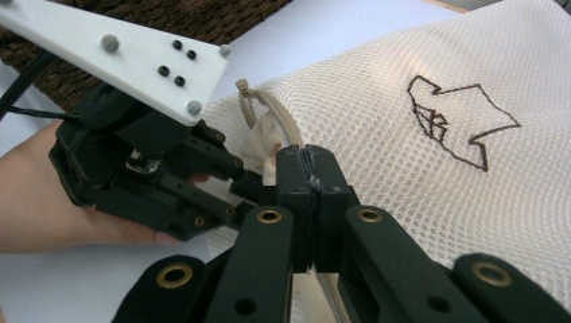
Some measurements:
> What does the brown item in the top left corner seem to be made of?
It seems to be made of a woven, wicker-like material.
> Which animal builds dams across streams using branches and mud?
The beaver
> Depth check: which is nearer the camera, the point at column 100, row 294 or the point at column 492, row 81? Format: JSON
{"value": "point at column 100, row 294"}
> What is the direct line distance between the small dark line drawing at column 465, row 117 and the point at column 368, row 220? Answer in centimetres. Format: JSON
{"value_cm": 20.8}
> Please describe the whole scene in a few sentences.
A pale mesh bag with a dark outline design lies on a white surface, with black gripper jaws reaching in from the bottom of the view. On the left, a person's hand is at another black device with a white plate on top. Something brown and woven is visible at the top left.
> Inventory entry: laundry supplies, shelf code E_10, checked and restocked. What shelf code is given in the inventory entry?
The shelf code is E_10.
> How far away does the small dark line drawing at column 465, row 117 sit from the point where this was shot? Answer in centimetres. Format: JSON
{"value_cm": 23.2}
> Could you figure out which of the point at column 346, row 158 and the point at column 274, row 37 is farther away? Format: JSON
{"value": "point at column 274, row 37"}
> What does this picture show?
It shows black gripper jaws and a hand with a second black device working at a cream-colored mesh bag.
